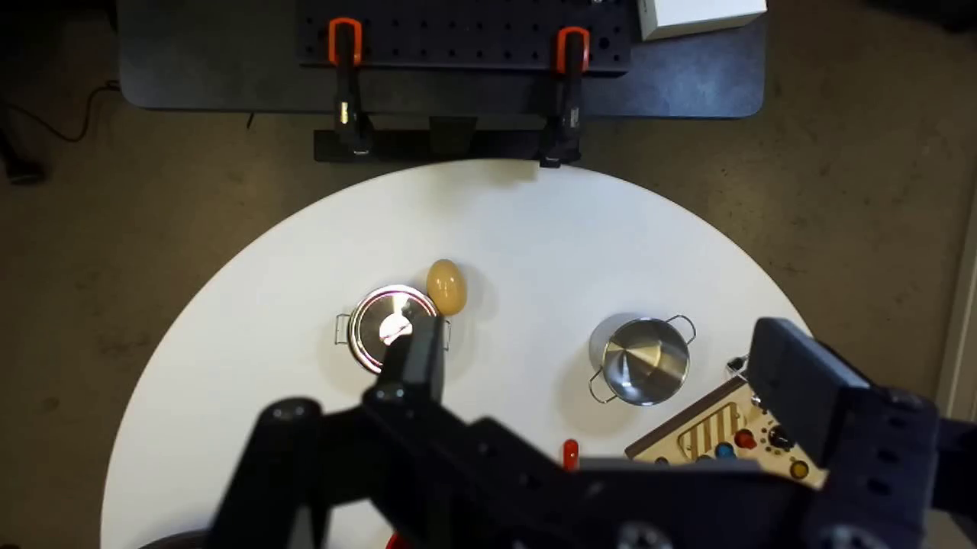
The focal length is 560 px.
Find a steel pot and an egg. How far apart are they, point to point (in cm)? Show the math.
Steel pot: at (640, 361), depth ≈ 59.9 cm
Egg: at (447, 288), depth ≈ 60.2 cm
Gap in the image plane ≈ 22.0 cm
Depth gap = 60.2 - 59.9 = 0.3 cm
Straight-line distance = √(gap in the image plane² + depth gap²) = √(22.0² + 0.3²) = 22.0 cm
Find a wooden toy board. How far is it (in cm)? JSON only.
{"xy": [733, 428], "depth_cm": 65.7}
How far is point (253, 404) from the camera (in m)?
0.642
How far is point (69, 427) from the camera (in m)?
1.485
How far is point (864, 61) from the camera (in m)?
1.595
